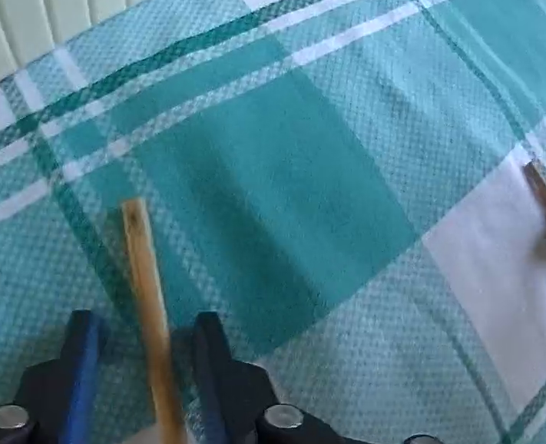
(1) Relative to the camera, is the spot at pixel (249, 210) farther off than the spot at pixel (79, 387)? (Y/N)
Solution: Y
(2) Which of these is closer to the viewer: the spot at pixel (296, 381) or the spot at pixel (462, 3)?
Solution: The spot at pixel (296, 381) is the nearer one.
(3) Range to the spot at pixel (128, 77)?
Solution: 5.6 inches or so.
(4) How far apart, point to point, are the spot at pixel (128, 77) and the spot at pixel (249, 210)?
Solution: The distance is about 2.3 inches.
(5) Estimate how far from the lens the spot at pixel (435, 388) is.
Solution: That's 5.4 inches.
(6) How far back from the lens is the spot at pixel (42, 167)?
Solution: Looks like 4.9 inches.
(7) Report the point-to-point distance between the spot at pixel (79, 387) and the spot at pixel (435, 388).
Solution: Best guess: 4.2 inches.
